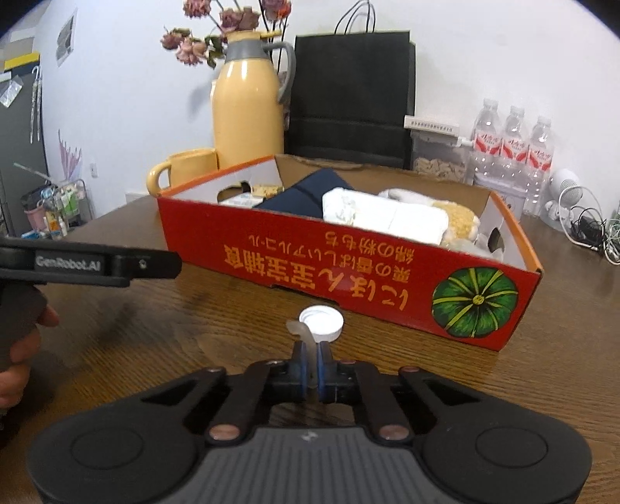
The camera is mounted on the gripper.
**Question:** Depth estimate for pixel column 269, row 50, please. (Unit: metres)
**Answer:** Around 0.400 m.

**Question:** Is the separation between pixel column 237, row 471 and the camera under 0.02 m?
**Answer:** No.

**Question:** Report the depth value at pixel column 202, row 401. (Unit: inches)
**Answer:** Around 2.7 in.

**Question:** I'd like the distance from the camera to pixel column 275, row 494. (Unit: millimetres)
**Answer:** Around 38 mm.

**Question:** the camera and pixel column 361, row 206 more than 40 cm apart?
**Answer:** No.

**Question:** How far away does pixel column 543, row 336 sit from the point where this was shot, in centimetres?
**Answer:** Around 18.6 cm.

